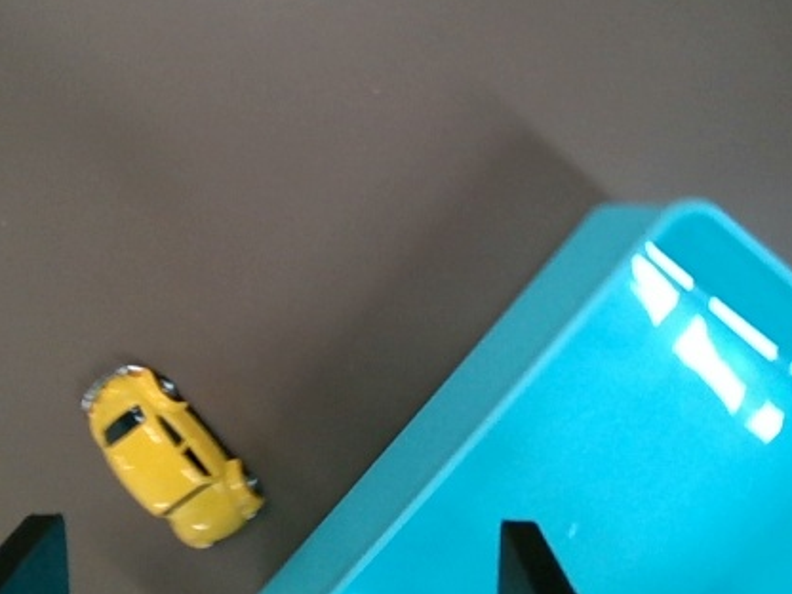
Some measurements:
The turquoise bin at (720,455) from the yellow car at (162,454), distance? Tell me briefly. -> About 29.8 centimeters apart.
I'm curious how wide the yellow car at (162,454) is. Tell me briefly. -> 4.9 centimeters or so.
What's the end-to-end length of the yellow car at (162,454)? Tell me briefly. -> 10.7 centimeters.
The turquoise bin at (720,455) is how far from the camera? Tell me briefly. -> The depth is 39.9 centimeters.
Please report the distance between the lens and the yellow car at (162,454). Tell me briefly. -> Depth: 37.0 centimeters.
